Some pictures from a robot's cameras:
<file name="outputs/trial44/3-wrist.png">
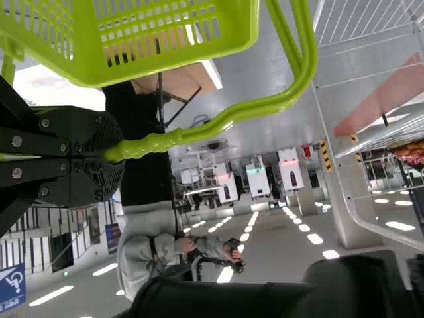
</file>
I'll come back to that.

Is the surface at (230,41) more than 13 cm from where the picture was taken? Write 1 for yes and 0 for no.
1

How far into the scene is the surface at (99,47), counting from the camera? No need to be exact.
Approx. 35 cm

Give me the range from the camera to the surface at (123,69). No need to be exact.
Approx. 35 cm

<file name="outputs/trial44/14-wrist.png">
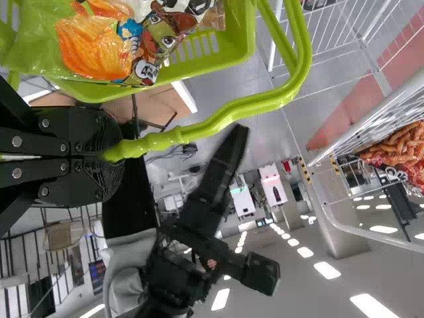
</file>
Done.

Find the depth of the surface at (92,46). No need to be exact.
Approx. 25 cm

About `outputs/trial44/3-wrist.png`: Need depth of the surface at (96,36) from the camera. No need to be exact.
Approx. 35 cm

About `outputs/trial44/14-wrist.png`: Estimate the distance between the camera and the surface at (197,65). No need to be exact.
Approx. 42 cm

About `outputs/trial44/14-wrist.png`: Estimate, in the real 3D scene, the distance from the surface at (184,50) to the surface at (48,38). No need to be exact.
Approx. 22 cm

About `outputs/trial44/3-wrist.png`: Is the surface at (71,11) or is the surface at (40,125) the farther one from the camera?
The surface at (71,11)

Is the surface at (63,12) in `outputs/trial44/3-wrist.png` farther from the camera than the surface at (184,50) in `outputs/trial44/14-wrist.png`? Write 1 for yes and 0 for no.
0

